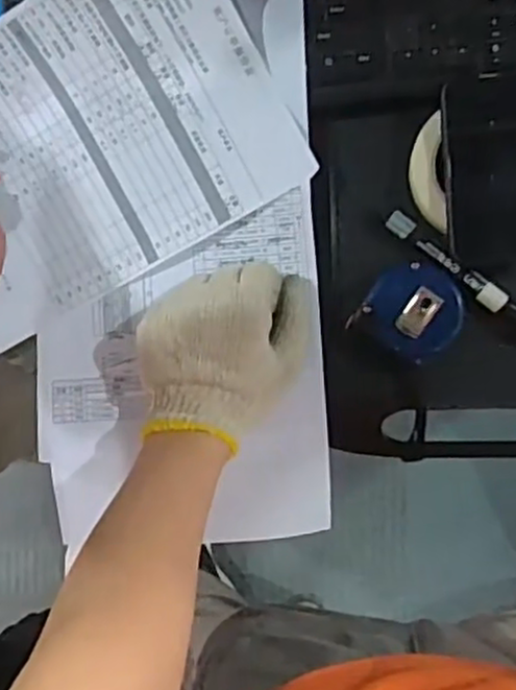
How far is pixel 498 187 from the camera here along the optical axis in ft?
1.723

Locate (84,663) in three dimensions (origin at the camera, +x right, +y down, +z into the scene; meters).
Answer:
(-0.073, 0.134, 0.315)

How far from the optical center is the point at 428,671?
1.812 ft

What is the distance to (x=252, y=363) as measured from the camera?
503 mm

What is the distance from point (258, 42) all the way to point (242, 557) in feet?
3.616

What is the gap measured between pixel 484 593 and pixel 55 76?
3.928 feet

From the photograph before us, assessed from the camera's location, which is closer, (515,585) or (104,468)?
(104,468)

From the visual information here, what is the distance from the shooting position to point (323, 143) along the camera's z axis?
0.555 metres

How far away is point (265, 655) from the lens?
0.660 meters

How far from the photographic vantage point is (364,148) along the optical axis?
21.65 inches

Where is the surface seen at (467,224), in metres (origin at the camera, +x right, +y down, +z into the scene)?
(0.150, -0.086, 0.533)

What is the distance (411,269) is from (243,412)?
0.154 m

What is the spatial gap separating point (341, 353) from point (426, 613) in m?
0.976

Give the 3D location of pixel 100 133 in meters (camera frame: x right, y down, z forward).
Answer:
(-0.119, -0.160, 0.552)

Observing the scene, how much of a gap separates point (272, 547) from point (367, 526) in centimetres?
18.4

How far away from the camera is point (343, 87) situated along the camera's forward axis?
21.44 inches

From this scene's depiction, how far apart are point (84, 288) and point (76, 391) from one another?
0.260 ft

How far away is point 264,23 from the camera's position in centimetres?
53.8

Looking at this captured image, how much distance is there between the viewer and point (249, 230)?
1.811 feet

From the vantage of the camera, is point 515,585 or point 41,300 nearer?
point 41,300

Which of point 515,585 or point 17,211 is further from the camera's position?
point 515,585
